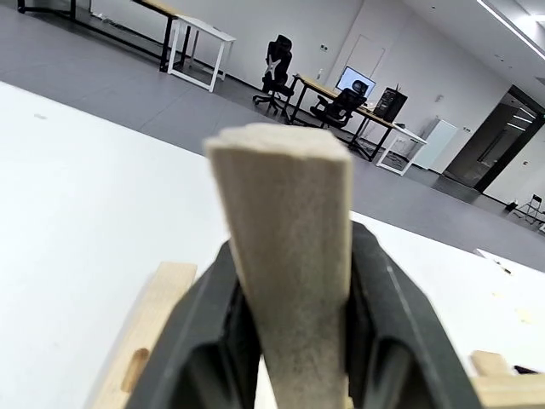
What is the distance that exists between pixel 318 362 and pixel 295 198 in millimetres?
46

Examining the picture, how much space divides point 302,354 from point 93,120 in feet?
1.770

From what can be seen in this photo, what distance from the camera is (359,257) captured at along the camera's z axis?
0.207ft

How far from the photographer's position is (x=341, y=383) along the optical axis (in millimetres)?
72

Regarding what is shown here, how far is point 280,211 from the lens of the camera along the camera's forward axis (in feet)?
0.173

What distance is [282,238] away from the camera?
0.054 meters

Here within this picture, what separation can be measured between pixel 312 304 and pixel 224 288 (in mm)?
20

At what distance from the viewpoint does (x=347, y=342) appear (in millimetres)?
64

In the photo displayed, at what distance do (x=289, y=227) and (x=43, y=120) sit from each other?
51.3 centimetres

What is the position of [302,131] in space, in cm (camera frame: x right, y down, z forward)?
(0.5, -2.0, 6.0)

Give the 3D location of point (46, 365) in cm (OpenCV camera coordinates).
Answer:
(-16.9, 10.6, 18.2)

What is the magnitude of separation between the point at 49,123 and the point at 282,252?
1.670 ft

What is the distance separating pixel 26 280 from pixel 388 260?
29.2cm

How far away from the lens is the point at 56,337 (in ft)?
0.648

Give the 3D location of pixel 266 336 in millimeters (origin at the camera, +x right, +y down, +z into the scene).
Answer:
(-4, 30, 64)

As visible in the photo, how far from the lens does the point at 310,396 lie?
2.91 inches

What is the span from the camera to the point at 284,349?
0.066 metres

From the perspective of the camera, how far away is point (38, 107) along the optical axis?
0.403 metres
